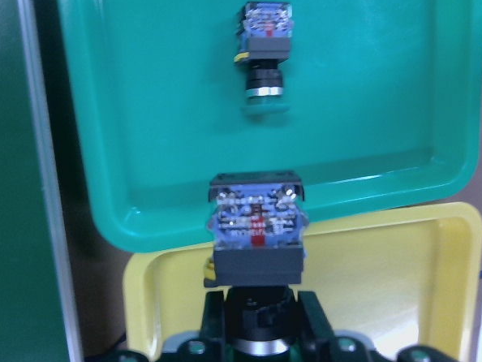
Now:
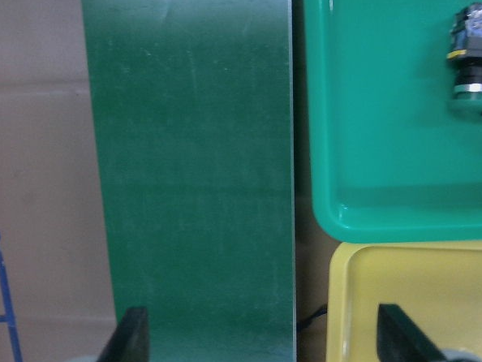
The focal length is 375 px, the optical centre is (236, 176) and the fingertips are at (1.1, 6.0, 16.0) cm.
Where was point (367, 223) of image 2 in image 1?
[161, 227]
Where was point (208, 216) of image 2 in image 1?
out of view
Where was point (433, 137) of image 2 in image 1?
[231, 141]
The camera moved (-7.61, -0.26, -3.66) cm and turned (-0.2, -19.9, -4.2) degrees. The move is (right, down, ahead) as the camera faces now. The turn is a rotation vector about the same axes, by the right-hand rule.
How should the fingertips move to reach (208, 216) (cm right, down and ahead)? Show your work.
Match in image 1: out of view, so can't triangulate
Depth ≈ 28.9 cm
Right of the camera = (x − centre x) × depth ÷ focal length = (208 − 236) × 28.9 ÷ 375 = -2.2 cm
Down from the camera = (y − centre y) × depth ÷ focal length = (216 − 176) × 28.9 ÷ 375 = 3.1 cm
From the fingertips = (right, down, depth) − fingertips = (-2.2, 3.1, 28.9) − (1.1, 6.0, 16.0) = (-3.3, -2.9, 12.9) cm
Is that point where the fingertips would close? no
